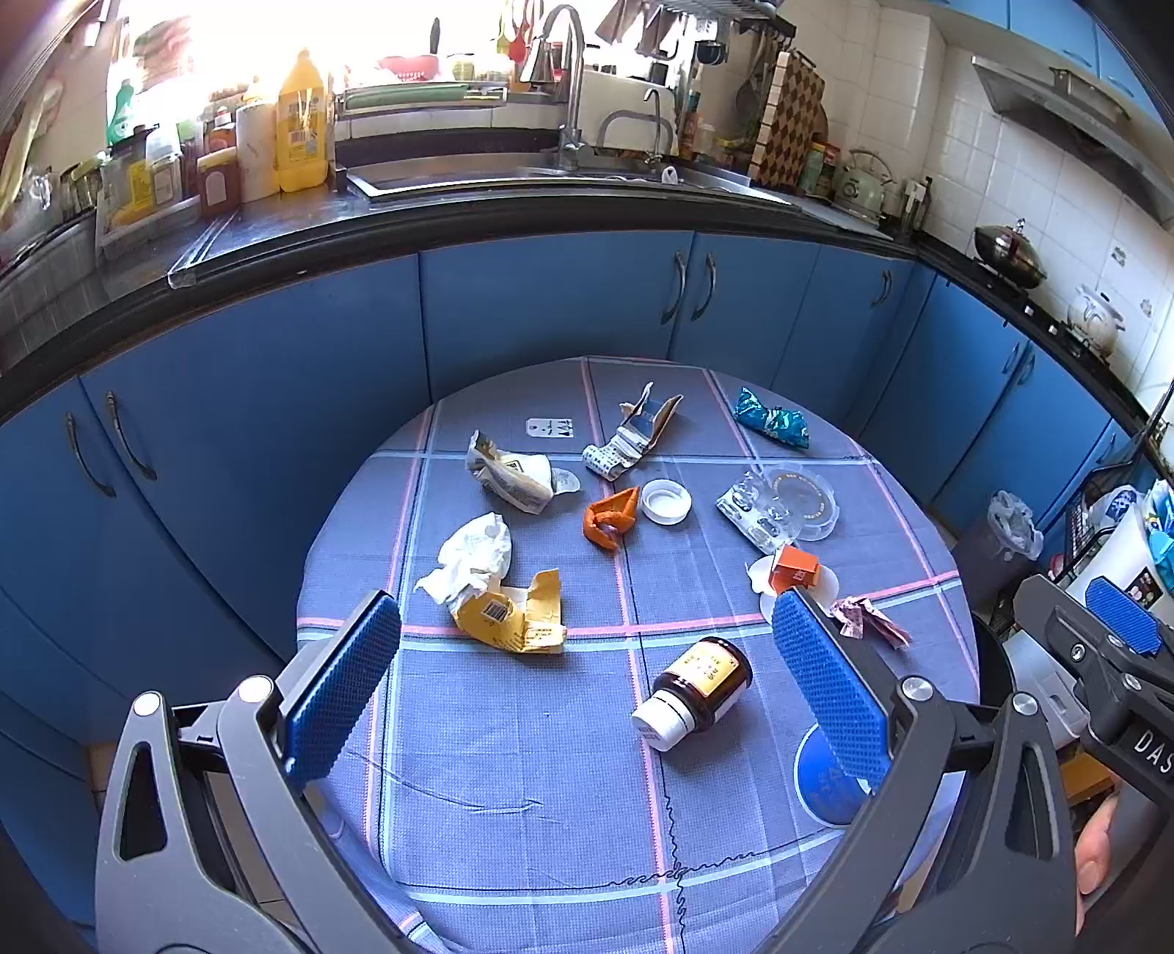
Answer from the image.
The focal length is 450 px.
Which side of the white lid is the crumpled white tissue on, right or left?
left
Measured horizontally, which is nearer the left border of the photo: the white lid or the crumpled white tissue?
the crumpled white tissue
